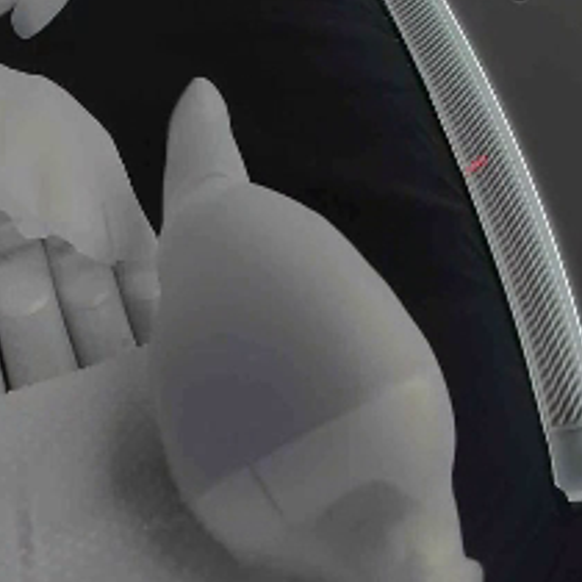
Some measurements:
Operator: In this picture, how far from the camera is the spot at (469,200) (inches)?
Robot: I'd say 49.2 in.
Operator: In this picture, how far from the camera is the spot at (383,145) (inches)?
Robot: I'd say 42.1 in.
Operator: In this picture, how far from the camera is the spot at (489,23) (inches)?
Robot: I'd say 43.4 in.
